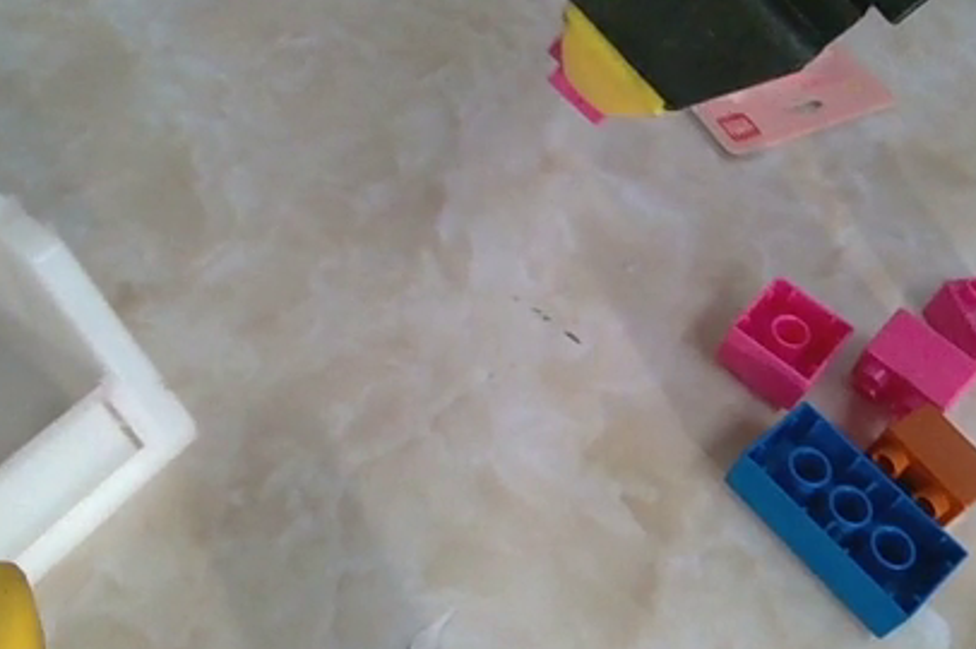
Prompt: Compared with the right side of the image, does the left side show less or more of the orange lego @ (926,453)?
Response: less

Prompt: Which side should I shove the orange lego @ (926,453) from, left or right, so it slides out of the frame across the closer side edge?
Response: left

